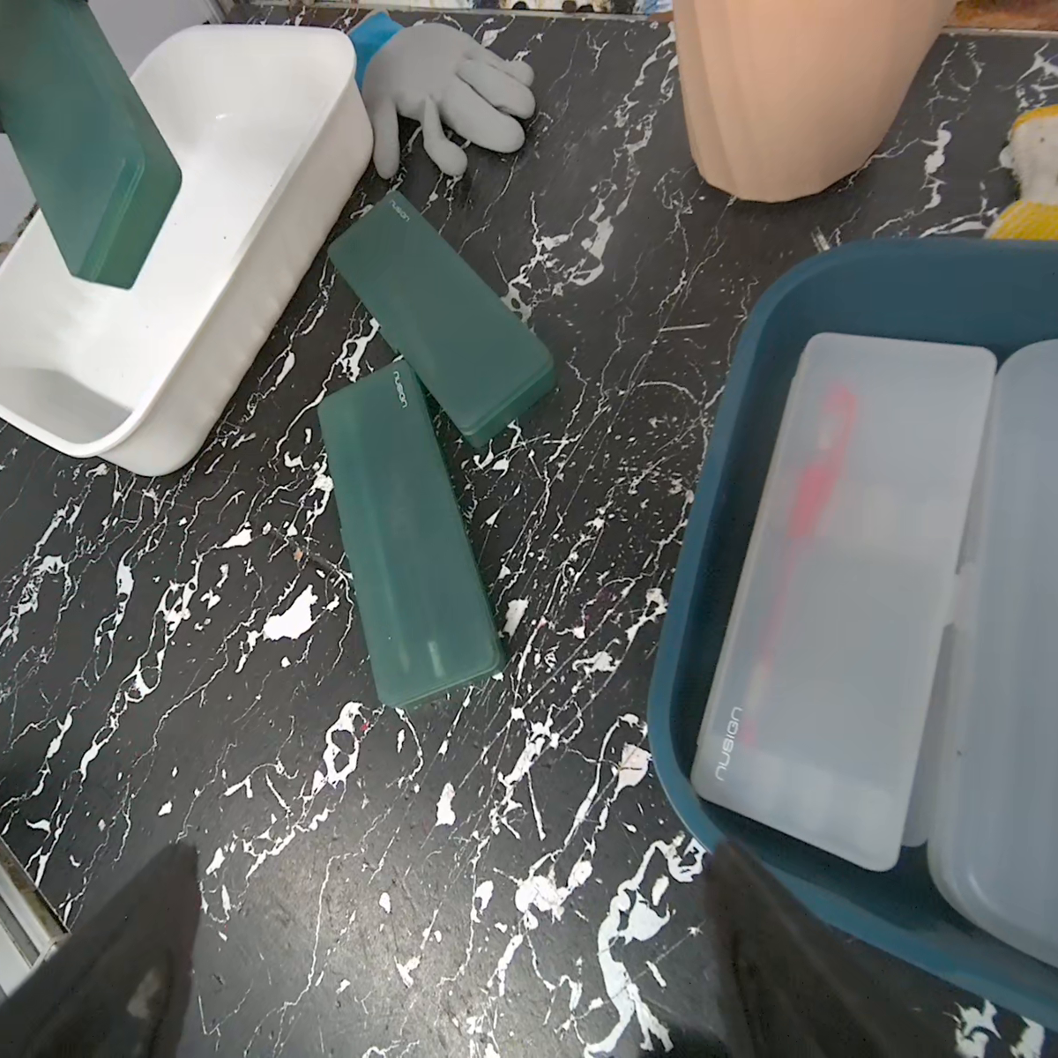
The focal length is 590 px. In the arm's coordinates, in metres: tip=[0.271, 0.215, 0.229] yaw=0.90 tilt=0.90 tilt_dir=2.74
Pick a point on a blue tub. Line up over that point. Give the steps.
Blue tub: at (712, 513)
Going straight down, the gripper lands at: (601, 825)
Error right in the image ≈ 0.062 m
Error up in the image ≈ 0.113 m
Image right, in the arm's axes = (cos(yaw), sin(yaw)) = (cos(0.90), sin(0.90)) = (0.622, 0.783)
Image up, in the arm's axes = (-sin(yaw), cos(yaw)) = (-0.783, 0.622)
Move = error right · image right + error up · image up = 0.062 · (0.622, 0.783) + 0.113 · (-0.783, 0.622) = (-0.050, 0.119) m
New position = tip + move = (0.271, 0.215) + (-0.050, 0.119) = (0.221, 0.334) m
Distance to move = √((-0.050)² + 0.119²) = 0.129 m
Lined up already (within 0.02 m)? 0.129 ≥ 0.02, so no
